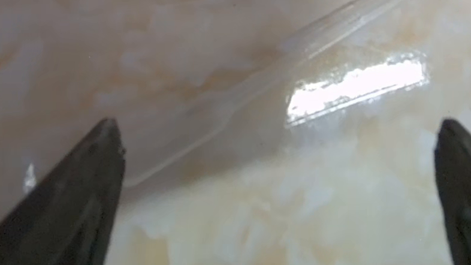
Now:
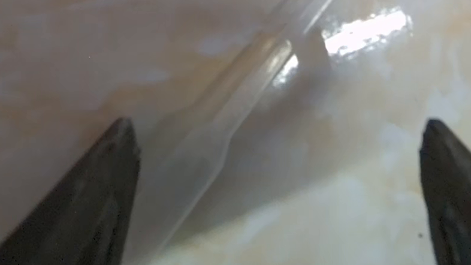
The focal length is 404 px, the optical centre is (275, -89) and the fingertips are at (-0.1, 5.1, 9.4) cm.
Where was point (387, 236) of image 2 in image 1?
[418, 233]
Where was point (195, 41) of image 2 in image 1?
[276, 39]
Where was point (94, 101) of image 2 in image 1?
[198, 79]
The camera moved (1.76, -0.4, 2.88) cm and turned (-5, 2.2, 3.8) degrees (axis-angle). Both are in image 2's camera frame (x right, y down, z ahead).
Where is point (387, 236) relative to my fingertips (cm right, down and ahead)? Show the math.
In image 1: (418, 233)
Lens distortion: small
Without the rotation = (418, 233) rotated by (5, -2.2, -3.8) degrees = (411, 167)
Shift in y = 167 - 236 = -69 px
Pixels from centre = 167 - (-89) = 256 px
Depth = (focal length * move down - pixels from centre * move ahead) / shift = (404 * (-0.4) - 256 * 2.88) / (-69) = (-161.6 - 737.28) / (-69) = -898.88 / (-69) = 13.0 cm
Right of the camera ~ 3.6 cm
Down from the camera ~ 9.8 cm
From the fingertips = (right, down, depth) - fingertips = (3.6, 9.8, 13.0) - (-0.1, 5.1, 9.4) = (3.7, 4.7, 3.6) cm
If I closed now, would that point be between the fingertips? no
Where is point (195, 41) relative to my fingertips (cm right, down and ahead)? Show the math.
In image 1: (276, 39)
Lens distortion: small
Without the rotation = (276, 39) rotated by (5, -2.2, -3.8) degrees = (268, 1)
Shift in x = 268 - 195 = 73 px
Pixels from centre = 268 - 275 = -7 px
Depth = (focal length * move right - pixels from centre * move ahead) / shift = (404 * 1.76 - (-7) * 2.88) / 73 = (711.04 - (-20.16)) / 73 = 731.2 / 73 = 10.0 cm
Right of the camera ~ -2.0 cm
Down from the camera ~ 3.0 cm
From the fingertips = (right, down, depth) - fingertips = (-2.0, 3.0, 10.0) - (-0.1, 5.1, 9.4) = (-1.9, -2.1, 0.6) cm
If I closed now, would that point be between the fingertips? maybe
